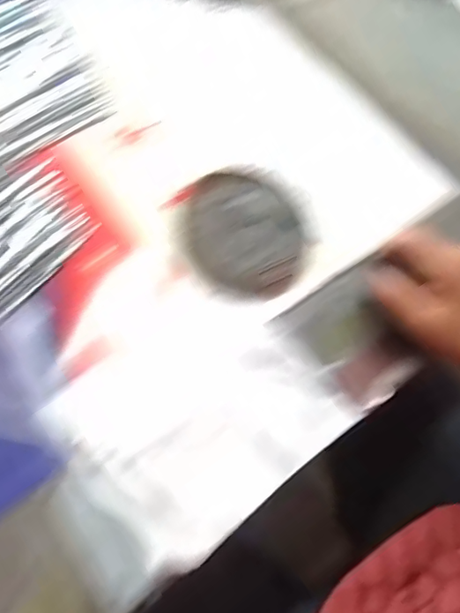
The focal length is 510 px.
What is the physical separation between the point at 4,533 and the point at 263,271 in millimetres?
263

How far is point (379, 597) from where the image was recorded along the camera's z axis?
41.3cm

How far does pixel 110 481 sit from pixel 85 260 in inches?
7.05

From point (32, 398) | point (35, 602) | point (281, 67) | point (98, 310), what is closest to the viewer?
point (35, 602)

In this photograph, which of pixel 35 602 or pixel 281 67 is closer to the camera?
pixel 35 602

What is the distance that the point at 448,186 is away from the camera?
1.594ft

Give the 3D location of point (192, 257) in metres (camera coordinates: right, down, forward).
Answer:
(-0.031, -0.041, 0.428)

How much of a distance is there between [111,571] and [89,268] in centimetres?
22.5

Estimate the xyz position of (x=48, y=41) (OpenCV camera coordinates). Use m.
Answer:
(-0.174, -0.255, 0.485)

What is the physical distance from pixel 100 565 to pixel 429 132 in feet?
1.847

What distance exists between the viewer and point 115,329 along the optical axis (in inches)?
15.76

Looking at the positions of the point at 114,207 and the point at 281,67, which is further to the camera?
the point at 281,67

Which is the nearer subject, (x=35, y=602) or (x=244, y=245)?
(x=35, y=602)

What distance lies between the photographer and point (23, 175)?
429mm

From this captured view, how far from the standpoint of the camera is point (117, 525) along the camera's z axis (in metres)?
0.332

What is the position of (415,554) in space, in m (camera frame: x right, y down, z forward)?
(0.156, 0.208, 0.440)

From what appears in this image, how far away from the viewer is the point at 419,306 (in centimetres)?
38.8

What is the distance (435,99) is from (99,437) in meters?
0.519

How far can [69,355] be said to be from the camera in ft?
1.271

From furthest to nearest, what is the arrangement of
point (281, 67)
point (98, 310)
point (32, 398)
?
point (281, 67)
point (98, 310)
point (32, 398)

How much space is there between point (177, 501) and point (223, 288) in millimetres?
165

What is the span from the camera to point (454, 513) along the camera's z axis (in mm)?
461

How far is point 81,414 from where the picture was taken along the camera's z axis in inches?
14.19
